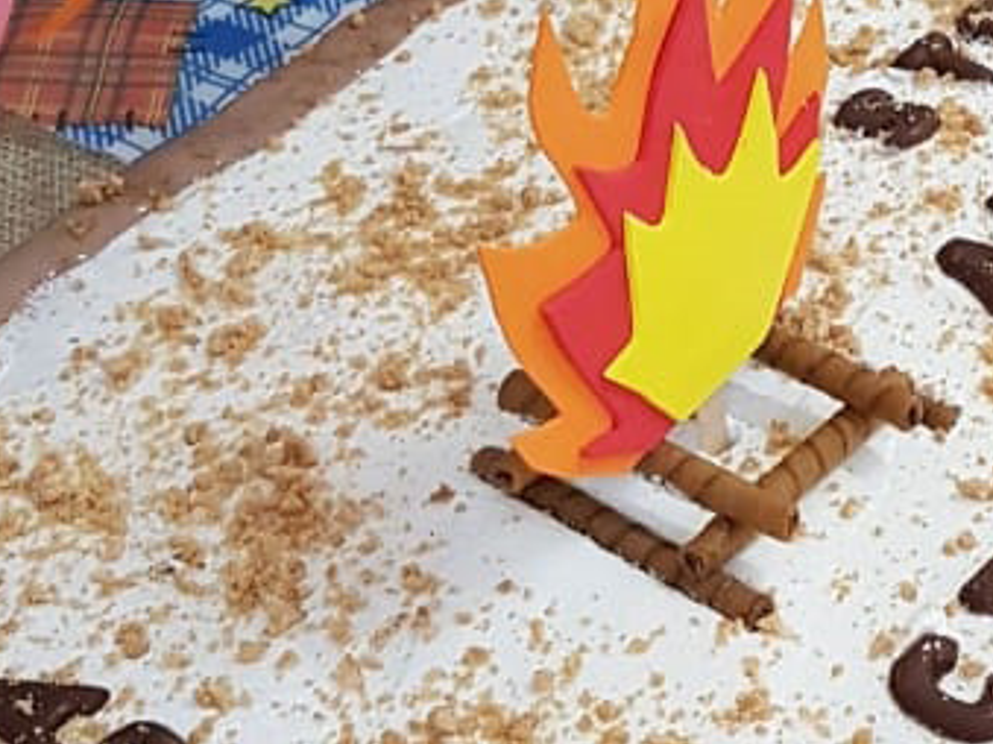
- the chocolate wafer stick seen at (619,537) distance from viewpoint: 92.0 cm.
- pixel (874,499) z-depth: 93.9 cm.
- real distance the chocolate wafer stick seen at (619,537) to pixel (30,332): 18.1 cm.
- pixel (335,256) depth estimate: 100.5 cm.
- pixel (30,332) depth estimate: 98.5 cm.
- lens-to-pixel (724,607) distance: 90.6 cm.
